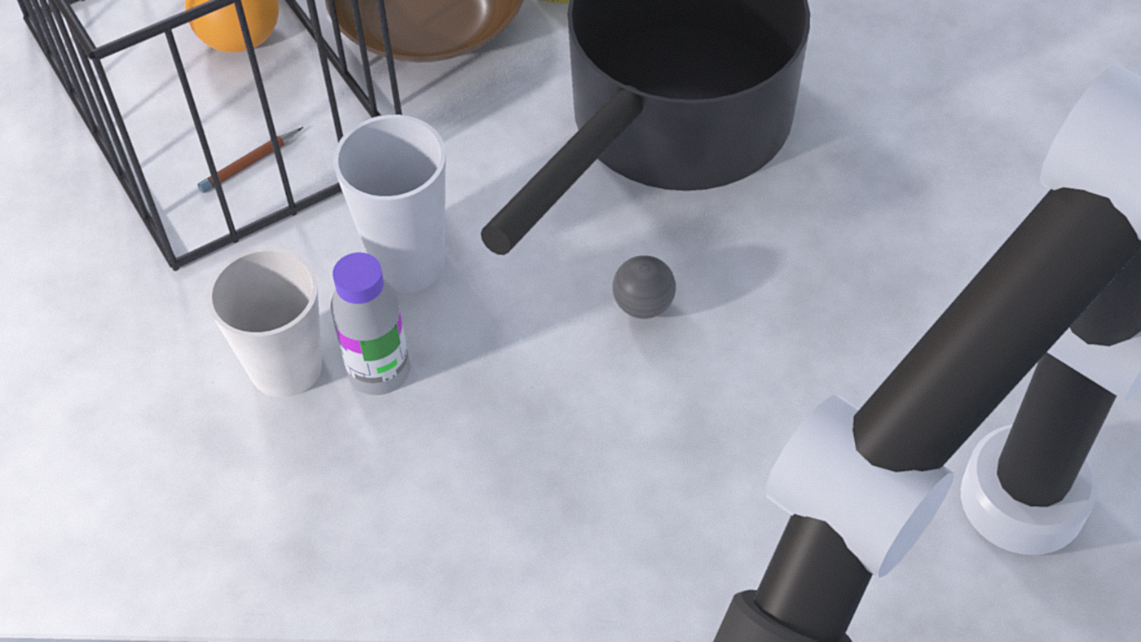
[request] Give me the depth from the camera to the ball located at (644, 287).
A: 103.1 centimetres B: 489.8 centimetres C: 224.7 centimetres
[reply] A
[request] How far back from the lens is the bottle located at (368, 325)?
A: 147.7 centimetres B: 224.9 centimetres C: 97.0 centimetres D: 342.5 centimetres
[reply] C
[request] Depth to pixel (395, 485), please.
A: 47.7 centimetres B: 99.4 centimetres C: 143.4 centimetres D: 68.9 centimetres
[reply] B
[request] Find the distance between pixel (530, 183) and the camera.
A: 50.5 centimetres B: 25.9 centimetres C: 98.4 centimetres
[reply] C
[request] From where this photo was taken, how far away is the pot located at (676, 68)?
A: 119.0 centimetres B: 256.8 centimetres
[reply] A
